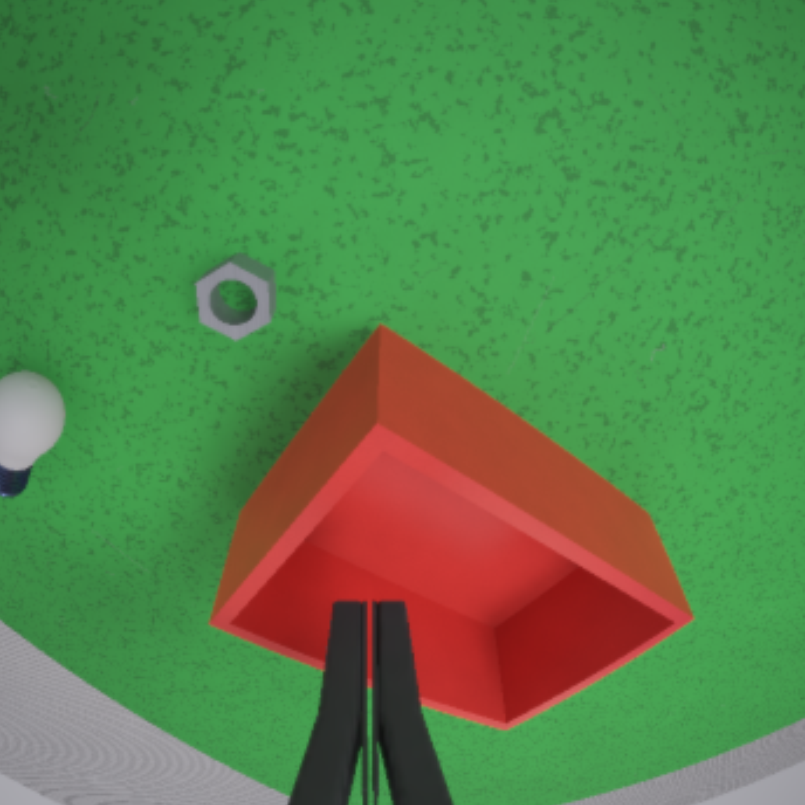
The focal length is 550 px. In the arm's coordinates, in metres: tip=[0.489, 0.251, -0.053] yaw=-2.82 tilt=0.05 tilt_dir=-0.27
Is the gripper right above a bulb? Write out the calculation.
Bulb: pixel (19, 429)
Where the gripper would land: (374, 503)
Error right in the picture: about -0.087 m
Error up in the picture: about 0.039 m
Picture right, in the arm's axes = (cos(yaw), sin(yaw)) = (cos(-2.82), sin(-2.82)) = (-0.949, -0.316)
Picture up, in the arm's axes = (-sin(yaw), cos(yaw)) = (0.316, -0.949)
Move = error right * picture right + error up * picture up = -0.087 * (-0.949, -0.316) + 0.039 * (0.316, -0.949) = (0.095, -0.010) m
Target = tip + move = (0.489, 0.251) + (0.095, -0.010) = (0.584, 0.241) m
Length of the move = sqrt(0.095^2 + (-0.010)^2) = 0.096 m
Lined up (within 0.02 m)? 0.096 >= 0.02, so no
